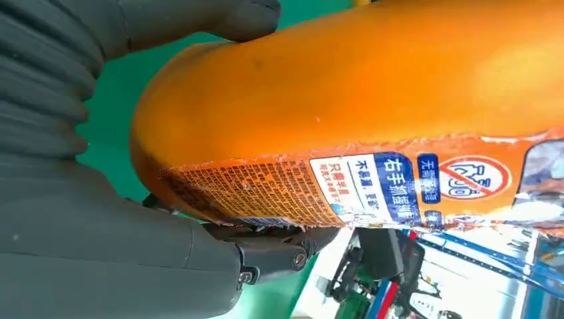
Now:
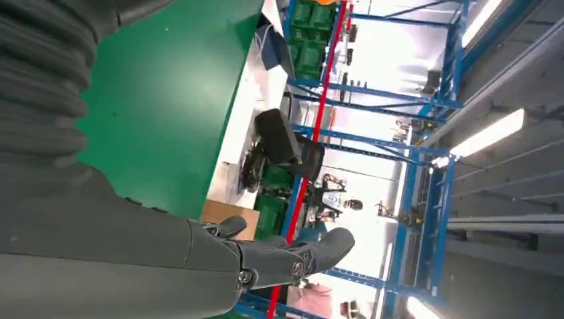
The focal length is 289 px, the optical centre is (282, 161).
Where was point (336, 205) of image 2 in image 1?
[427, 312]
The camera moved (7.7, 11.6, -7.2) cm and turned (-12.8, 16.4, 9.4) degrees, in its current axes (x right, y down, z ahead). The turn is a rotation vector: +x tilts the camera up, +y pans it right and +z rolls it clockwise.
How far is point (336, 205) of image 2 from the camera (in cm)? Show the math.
Same point in image 1: (427, 312)
Lens distortion: small
With the camera's turn undone = (427, 312) rotated by (12.8, -16.4, -9.4) degrees = (341, 213)
Disparity in y = 213 - 205 = 8 px, too small to triangulate
Depth ≈ 411.8 cm
